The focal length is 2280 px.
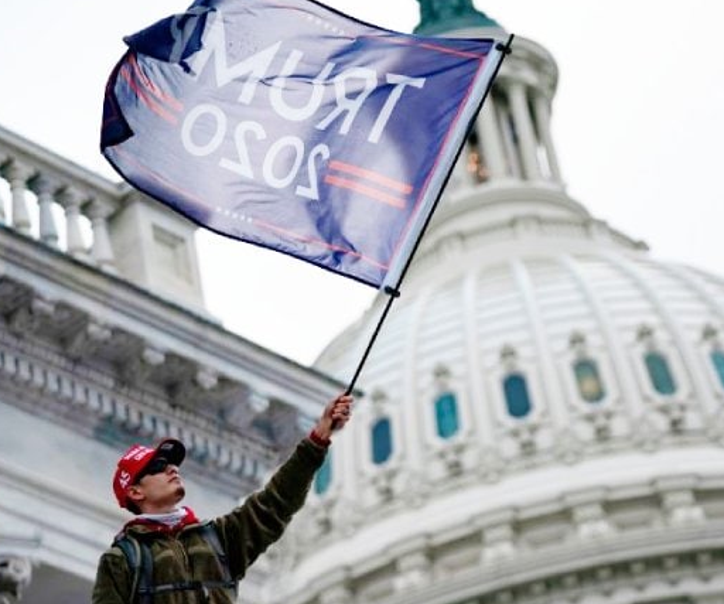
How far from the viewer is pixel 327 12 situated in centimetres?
1019

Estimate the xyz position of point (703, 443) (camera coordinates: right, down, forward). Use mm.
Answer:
(10496, 4346, 70107)

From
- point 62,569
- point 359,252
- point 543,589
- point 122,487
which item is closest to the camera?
point 122,487

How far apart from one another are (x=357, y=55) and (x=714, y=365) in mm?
65874

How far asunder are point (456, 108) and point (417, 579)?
57581mm

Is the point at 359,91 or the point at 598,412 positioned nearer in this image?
the point at 359,91

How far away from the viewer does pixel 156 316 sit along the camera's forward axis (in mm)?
15421

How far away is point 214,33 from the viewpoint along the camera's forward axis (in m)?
10.2

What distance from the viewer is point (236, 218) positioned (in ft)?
30.5

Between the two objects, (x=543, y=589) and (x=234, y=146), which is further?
(x=543, y=589)

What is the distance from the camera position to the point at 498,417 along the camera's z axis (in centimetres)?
7261

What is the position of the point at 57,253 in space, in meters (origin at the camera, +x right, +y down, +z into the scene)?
(-1.98, -0.31, 14.82)

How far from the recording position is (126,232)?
55.5ft

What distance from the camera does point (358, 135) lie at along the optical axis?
9.59 meters

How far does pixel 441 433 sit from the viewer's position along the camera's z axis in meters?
73.3

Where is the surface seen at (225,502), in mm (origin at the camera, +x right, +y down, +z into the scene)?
(-980, 1443, 16382)

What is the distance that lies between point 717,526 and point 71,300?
50403mm

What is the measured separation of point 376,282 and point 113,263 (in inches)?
299

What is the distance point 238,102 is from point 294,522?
63437 mm

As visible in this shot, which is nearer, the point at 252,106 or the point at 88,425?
the point at 252,106

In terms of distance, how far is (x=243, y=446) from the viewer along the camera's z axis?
16.5 meters

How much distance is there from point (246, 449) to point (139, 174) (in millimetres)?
7051

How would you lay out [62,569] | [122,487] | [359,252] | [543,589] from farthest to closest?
[543,589] → [62,569] → [359,252] → [122,487]
